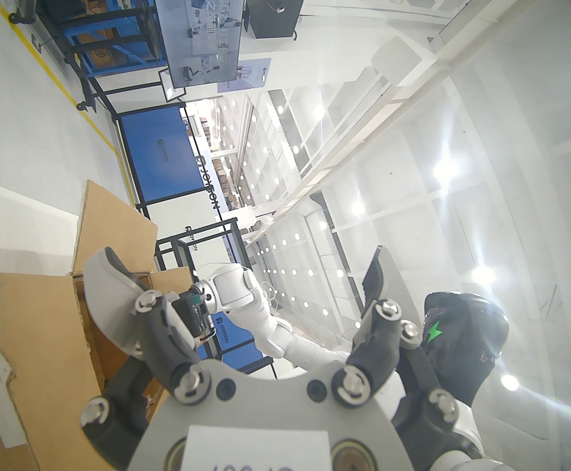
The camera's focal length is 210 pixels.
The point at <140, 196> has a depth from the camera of 3.08 m.
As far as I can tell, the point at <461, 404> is 0.42 m from the camera.
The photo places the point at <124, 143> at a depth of 3.06 m.
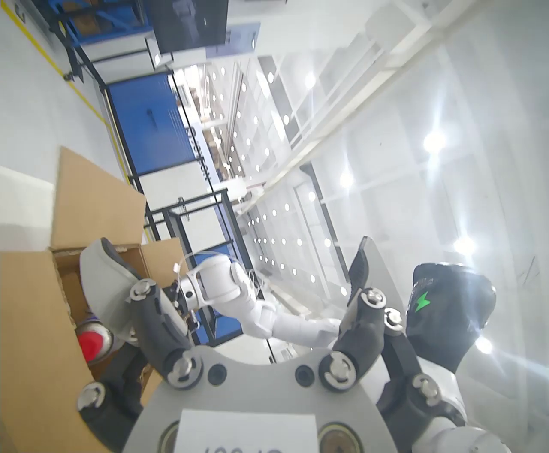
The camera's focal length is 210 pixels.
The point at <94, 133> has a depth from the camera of 2.21 m.
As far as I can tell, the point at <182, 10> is 1.83 m from the camera.
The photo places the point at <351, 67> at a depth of 4.31 m.
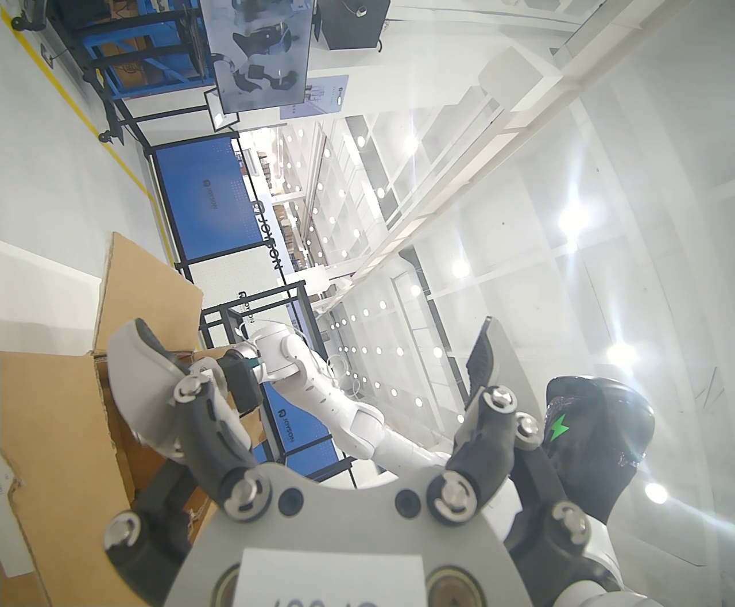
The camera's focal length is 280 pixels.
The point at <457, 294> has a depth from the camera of 5.64 m.
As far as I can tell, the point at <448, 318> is 5.84 m from the camera.
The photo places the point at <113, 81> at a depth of 2.11 m.
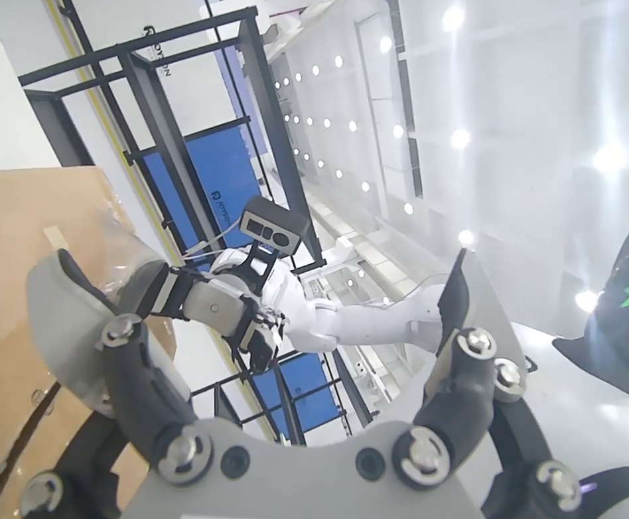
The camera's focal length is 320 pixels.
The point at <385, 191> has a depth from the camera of 6.21 m.
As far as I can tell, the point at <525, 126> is 4.13 m from the camera.
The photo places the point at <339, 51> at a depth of 5.69 m.
